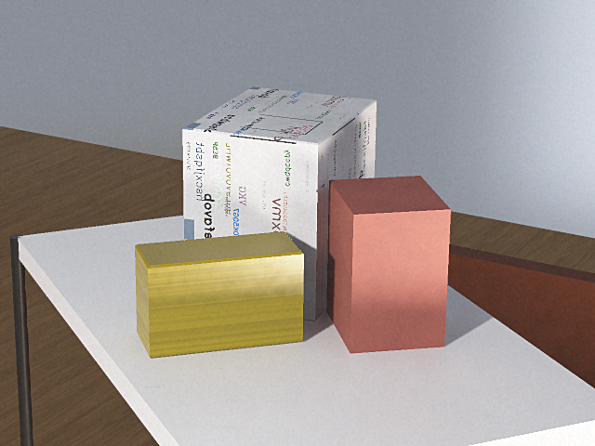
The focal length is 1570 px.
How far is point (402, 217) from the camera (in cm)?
77.2
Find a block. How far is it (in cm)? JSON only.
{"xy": [388, 263], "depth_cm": 77.9}
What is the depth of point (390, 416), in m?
0.724
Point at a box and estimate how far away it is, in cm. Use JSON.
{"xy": [276, 171], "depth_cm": 81.0}
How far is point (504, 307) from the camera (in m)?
1.275
